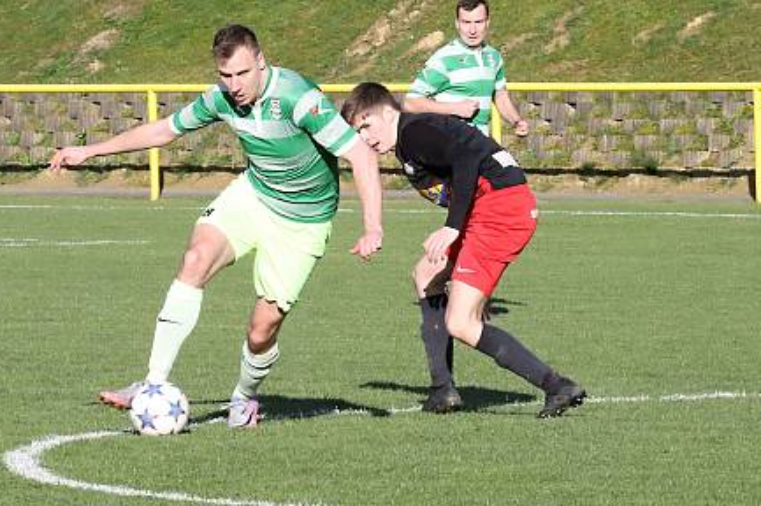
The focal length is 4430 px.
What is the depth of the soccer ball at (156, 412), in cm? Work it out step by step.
Edges: (129, 410), (189, 410)
Physical span ≈ 25.3 cm
Span in the image = 189 − 129 = 60 px
Distance from the camera = focal length × physical span / span in the image = 4430 × 25.3 / 60 = 1868.0 cm
